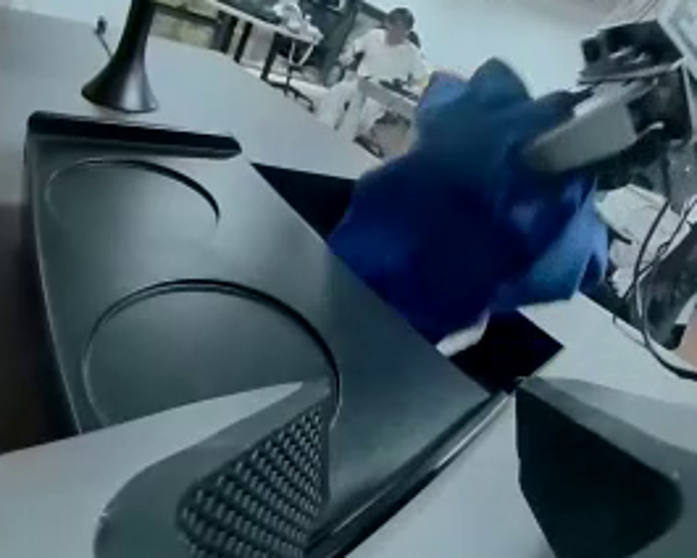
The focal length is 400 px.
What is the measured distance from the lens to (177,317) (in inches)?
5.97

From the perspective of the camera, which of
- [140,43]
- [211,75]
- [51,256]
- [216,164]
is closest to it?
[51,256]

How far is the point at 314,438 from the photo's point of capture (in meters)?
0.101

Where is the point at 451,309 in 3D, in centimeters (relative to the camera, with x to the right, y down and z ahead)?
(6.0, 1.9, 23.3)

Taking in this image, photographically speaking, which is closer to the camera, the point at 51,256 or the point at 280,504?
the point at 280,504

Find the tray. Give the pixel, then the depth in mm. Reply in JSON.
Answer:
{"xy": [161, 259], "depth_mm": 169}

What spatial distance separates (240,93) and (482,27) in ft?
14.103

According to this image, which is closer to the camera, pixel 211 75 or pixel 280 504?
pixel 280 504

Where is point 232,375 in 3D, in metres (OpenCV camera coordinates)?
(-0.041, 0.035, 0.146)

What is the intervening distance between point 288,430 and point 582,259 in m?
0.202

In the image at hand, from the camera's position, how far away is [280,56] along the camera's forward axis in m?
3.171

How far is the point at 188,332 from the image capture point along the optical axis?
0.488 feet

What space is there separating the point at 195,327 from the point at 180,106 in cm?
47.4

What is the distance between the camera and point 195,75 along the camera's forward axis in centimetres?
65.7

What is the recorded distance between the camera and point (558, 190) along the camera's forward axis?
0.199 m

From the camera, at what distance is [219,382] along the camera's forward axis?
0.466 ft

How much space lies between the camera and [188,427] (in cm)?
8.3
